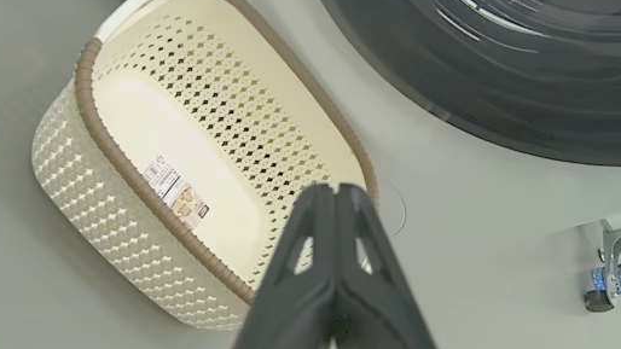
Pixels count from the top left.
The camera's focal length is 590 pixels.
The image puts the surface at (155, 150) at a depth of 58.2 cm.
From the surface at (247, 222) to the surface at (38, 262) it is 21.8 cm.
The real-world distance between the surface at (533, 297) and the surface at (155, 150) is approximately 80.2 cm.
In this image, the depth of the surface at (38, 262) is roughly 47.7 cm.
